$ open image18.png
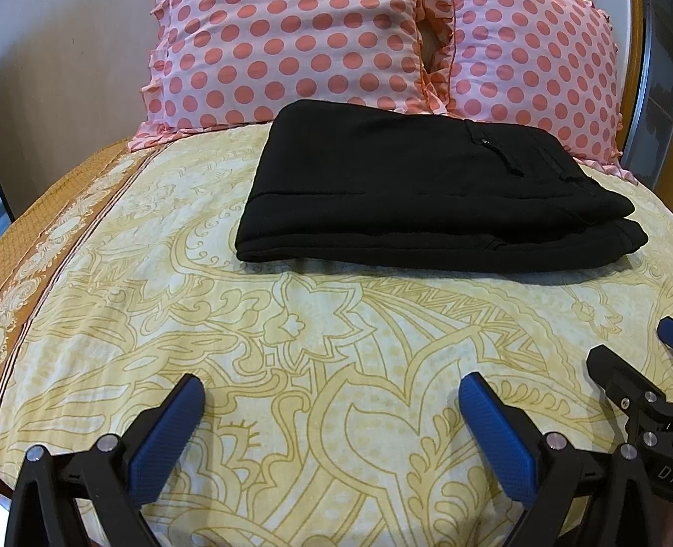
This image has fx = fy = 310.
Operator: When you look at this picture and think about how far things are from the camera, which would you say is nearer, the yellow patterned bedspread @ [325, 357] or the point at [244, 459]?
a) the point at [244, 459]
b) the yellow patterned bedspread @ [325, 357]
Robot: a
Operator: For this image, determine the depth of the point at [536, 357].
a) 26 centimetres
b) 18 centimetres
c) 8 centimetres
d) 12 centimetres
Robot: d
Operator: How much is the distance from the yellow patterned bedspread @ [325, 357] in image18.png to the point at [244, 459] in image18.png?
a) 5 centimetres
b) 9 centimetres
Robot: a
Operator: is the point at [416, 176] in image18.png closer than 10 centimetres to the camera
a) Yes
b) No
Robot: b
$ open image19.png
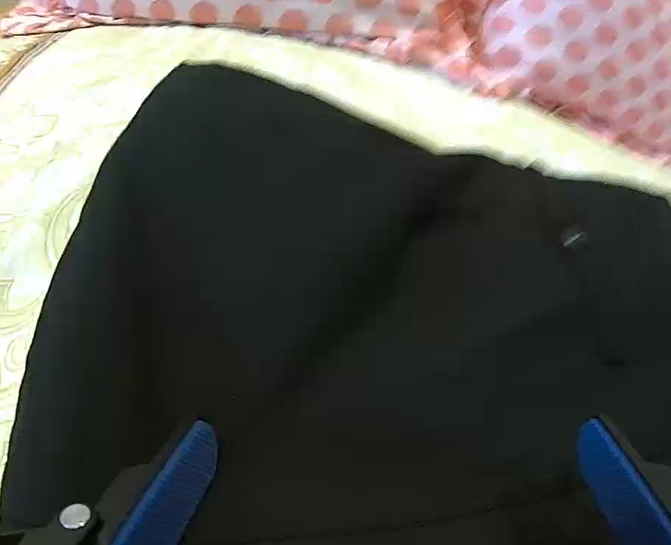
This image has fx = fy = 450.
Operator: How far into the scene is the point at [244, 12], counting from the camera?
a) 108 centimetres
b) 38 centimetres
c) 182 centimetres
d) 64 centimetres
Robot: b
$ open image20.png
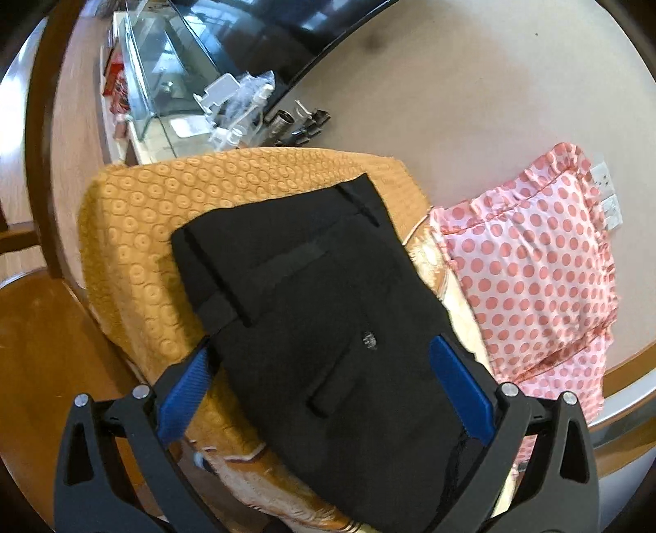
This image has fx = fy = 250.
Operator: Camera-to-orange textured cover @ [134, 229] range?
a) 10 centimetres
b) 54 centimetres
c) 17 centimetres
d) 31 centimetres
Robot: a
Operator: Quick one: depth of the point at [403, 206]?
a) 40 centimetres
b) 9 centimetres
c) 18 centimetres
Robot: a
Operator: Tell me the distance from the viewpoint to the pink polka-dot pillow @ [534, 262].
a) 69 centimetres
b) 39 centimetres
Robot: b
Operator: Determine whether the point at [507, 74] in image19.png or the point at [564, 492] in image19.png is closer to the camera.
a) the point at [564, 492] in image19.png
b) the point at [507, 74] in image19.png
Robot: a
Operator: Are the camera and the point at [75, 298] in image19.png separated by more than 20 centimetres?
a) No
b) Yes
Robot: a
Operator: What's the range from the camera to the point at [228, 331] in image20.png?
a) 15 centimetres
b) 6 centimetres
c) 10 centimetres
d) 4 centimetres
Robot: c
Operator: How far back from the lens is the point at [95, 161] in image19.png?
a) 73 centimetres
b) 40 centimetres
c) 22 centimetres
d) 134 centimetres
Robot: c
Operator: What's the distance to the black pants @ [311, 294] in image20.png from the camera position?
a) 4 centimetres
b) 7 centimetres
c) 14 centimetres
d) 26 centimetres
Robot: c
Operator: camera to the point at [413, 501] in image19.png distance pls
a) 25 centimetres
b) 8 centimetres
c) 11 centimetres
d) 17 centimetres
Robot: c
